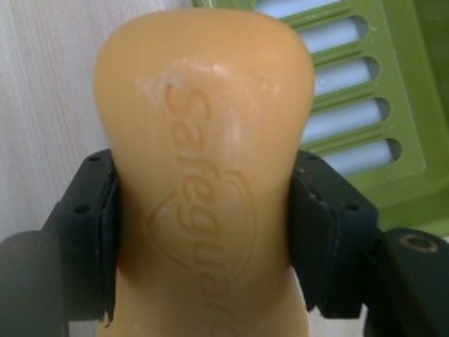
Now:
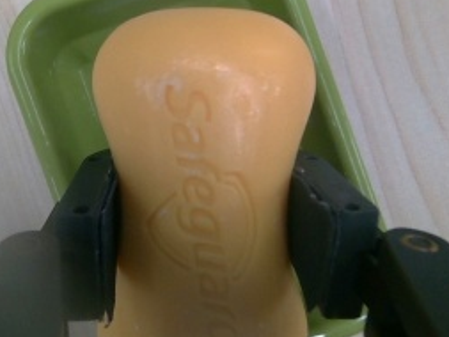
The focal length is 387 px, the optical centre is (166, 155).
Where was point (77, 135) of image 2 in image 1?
hidden
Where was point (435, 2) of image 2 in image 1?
out of view
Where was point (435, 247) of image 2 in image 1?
on the gripper
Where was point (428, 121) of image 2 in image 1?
out of view
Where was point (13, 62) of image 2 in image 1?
out of view
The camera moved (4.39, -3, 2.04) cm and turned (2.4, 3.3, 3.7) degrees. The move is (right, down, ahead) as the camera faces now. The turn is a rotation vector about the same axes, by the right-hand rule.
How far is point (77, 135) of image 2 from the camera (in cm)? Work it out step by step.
In image 1: hidden, so can't triangulate
Estimated depth ≈ 13.4 cm
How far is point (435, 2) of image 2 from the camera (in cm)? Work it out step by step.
In image 1: out of view, so can't triangulate
Estimated depth ≈ 15.3 cm
